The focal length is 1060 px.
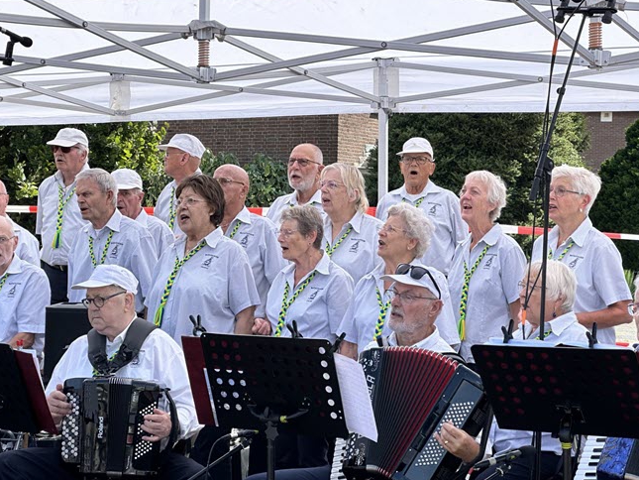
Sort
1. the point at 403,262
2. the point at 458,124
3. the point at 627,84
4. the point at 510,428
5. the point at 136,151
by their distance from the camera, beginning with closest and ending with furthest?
the point at 510,428 → the point at 403,262 → the point at 627,84 → the point at 136,151 → the point at 458,124

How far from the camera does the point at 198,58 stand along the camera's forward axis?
32.3 ft

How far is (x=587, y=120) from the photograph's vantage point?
35.0 meters

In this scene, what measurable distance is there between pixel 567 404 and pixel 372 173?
67.4 feet

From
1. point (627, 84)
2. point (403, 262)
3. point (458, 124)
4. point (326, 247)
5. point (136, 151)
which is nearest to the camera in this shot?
point (403, 262)

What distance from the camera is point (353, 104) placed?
1053cm

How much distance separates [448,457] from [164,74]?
599cm

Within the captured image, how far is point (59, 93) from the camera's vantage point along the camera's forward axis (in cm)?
1109

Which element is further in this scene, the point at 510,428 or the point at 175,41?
the point at 175,41

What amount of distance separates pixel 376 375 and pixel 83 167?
17.1 feet

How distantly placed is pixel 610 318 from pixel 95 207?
397 cm

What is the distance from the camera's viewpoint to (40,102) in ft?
37.2

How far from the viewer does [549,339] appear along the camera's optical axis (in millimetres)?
5530

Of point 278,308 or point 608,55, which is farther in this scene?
point 608,55

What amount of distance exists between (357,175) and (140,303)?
188cm

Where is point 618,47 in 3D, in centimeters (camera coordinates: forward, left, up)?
(904, -254, 164)

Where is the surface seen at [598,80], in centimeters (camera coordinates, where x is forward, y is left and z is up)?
(940, -246, 140)

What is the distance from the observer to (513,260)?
272 inches

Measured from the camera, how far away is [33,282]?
7707 millimetres

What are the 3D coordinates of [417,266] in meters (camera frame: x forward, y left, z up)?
(5.71, -0.53, -0.14)

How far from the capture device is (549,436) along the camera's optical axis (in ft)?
17.6

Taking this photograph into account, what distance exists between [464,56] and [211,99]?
327 centimetres

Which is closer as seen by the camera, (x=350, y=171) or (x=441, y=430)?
(x=441, y=430)
